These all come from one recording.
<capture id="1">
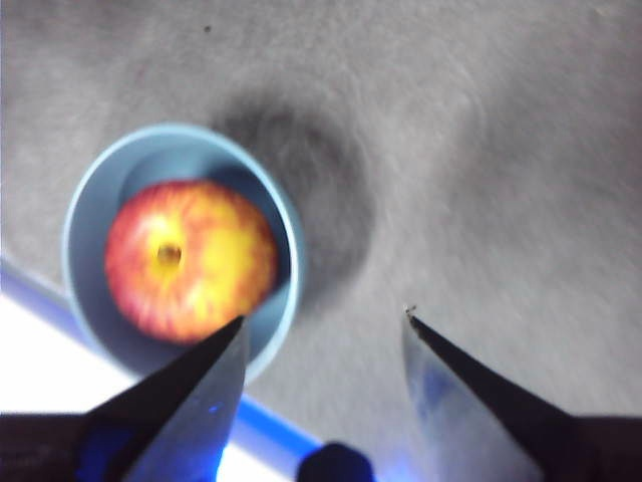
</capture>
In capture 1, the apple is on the left.
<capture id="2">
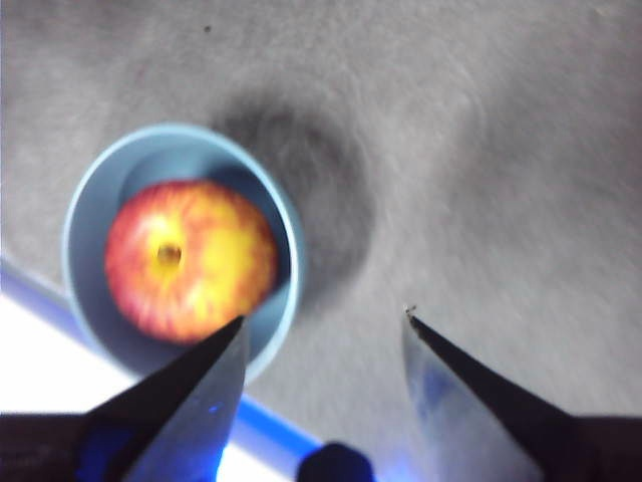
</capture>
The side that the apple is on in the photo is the left.
